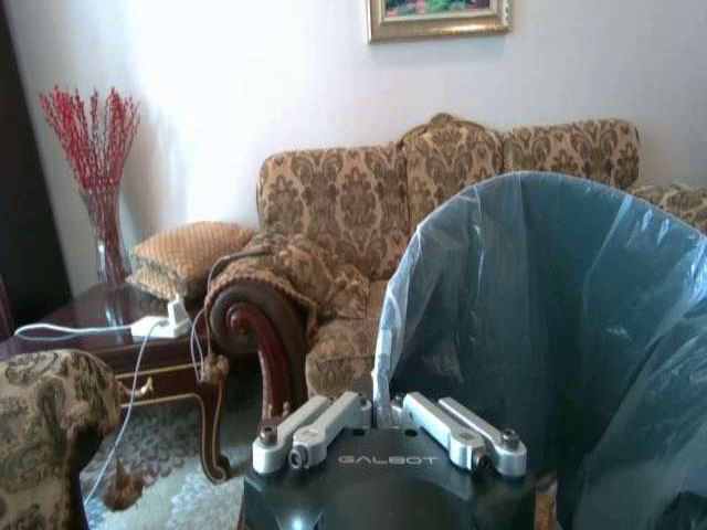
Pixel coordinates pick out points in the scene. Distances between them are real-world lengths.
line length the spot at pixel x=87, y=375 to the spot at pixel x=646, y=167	3.04 metres.
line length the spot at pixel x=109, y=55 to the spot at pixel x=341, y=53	1.26 metres.
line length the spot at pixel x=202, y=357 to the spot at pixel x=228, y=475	0.44 metres.
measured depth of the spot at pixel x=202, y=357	1.35 metres.
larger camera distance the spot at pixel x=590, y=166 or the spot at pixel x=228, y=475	The spot at pixel x=590, y=166.
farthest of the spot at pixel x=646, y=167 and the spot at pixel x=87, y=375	The spot at pixel x=646, y=167.
